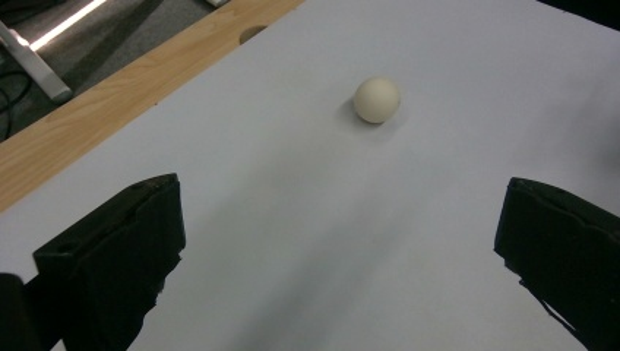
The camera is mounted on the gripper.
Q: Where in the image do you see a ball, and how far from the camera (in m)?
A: (377, 100), 0.268 meters
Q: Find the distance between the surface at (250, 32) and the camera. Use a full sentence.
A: The camera is separated from the surface at (250, 32) by 0.395 meters.
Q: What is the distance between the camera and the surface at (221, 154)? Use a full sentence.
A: The surface at (221, 154) sits 0.281 meters from the camera.
